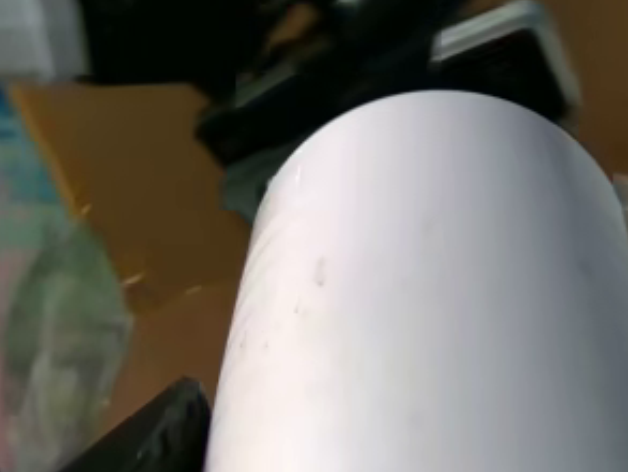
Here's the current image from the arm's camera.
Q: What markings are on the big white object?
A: A few small dark specks
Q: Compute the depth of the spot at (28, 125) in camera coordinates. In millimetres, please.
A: 984
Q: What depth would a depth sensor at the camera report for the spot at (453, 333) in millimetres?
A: 86
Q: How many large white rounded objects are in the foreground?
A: There is one large white rounded object in the foreground.
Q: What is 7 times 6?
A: 42
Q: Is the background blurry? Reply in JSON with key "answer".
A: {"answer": "yes"}
